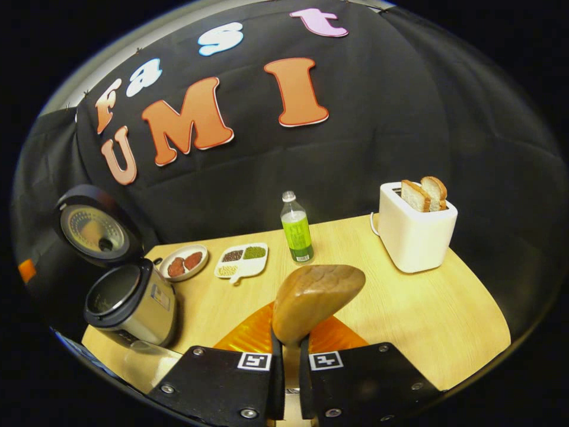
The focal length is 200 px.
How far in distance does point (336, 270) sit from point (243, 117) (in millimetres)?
642

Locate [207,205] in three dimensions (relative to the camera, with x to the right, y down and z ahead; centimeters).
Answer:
(-31.5, -3.8, 73.0)

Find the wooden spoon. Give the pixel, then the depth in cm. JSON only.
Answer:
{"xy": [316, 302], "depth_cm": 7.4}

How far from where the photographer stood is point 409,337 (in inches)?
7.64

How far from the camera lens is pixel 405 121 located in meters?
0.51

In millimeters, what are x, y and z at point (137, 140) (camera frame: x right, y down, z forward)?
(-652, -368, 593)

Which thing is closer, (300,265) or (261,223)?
(300,265)

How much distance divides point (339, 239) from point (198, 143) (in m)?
0.62

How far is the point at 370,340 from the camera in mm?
222

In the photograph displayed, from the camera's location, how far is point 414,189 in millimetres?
313

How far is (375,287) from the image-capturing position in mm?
335

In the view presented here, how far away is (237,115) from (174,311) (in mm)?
678

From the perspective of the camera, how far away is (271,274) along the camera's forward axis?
47.1cm

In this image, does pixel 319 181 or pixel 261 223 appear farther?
pixel 261 223

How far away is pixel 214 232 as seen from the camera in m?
0.79

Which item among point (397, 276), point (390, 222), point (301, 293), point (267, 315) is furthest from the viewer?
point (390, 222)

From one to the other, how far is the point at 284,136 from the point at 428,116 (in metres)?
0.57

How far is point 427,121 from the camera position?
483mm
